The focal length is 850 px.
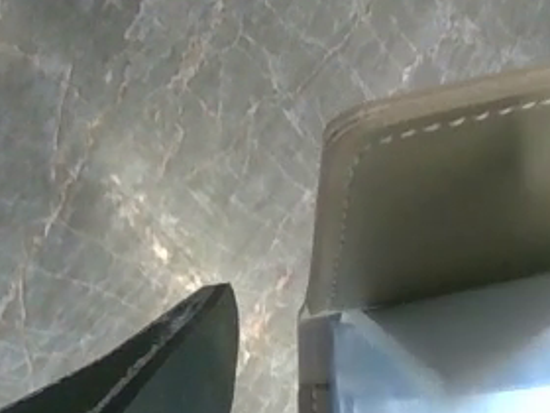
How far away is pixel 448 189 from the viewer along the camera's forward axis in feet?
0.43

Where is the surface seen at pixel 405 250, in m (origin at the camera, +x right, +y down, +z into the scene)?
(0.022, 0.007, 0.138)

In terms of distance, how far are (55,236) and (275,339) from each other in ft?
0.30

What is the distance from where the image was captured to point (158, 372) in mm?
107

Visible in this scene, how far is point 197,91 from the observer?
305 millimetres

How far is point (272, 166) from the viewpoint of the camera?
12.69 inches

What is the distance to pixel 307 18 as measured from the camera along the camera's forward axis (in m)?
0.33

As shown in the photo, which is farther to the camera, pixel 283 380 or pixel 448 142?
pixel 283 380

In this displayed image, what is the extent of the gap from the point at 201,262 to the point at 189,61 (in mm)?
70

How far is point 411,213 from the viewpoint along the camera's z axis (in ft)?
0.44

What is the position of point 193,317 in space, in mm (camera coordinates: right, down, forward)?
(-11, 16, 130)

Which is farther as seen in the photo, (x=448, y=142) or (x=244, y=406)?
(x=244, y=406)

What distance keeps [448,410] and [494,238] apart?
3.1 cm

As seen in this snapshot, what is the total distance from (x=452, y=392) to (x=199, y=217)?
0.18 meters

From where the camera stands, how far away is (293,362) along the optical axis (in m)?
0.33

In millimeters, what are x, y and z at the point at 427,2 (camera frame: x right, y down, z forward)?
(65, -86, 356)

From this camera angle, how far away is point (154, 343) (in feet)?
0.39

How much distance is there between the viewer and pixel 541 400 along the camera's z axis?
0.466 ft

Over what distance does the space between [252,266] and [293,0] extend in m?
0.10

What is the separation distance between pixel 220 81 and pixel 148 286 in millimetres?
76
